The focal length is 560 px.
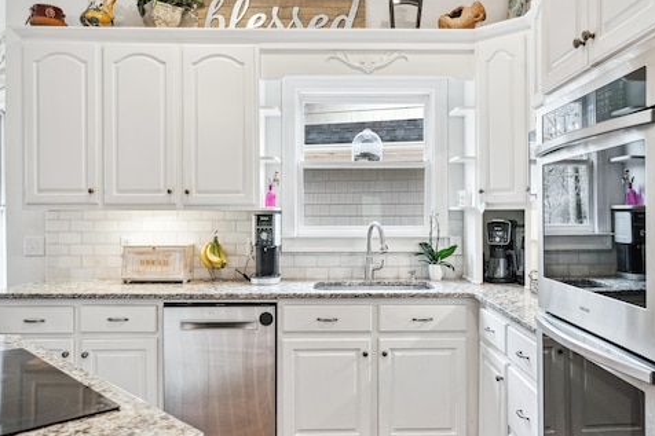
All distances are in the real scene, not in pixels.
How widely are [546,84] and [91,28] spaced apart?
8.32 feet

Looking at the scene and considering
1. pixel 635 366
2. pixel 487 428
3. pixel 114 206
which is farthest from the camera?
pixel 114 206

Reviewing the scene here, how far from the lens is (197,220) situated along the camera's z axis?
11.5 feet

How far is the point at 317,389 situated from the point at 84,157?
5.98 feet

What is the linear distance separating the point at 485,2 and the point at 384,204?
4.57ft

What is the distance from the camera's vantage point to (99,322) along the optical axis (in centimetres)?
294

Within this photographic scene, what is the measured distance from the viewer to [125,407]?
107 centimetres

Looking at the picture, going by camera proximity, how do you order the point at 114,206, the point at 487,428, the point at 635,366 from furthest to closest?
the point at 114,206 → the point at 487,428 → the point at 635,366

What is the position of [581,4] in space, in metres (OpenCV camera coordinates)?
(0.74, -0.62, 1.65)

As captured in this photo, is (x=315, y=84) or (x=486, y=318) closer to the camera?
(x=486, y=318)

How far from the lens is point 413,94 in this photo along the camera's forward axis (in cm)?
355

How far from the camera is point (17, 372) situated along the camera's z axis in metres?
1.33

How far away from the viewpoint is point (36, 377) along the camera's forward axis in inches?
50.3

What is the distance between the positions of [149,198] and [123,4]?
50.3 inches

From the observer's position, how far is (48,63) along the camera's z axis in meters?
3.26

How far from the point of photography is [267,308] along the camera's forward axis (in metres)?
2.91

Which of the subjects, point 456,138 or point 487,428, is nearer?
point 487,428

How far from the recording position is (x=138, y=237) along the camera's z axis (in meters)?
3.51

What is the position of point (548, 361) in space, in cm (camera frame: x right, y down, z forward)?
(73, 47, 181)

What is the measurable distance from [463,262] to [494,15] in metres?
1.54

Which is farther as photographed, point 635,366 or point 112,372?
point 112,372

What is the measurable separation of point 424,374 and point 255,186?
1.38 m

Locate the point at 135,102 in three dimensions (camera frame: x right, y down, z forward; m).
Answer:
(-1.07, -0.64, 3.23)
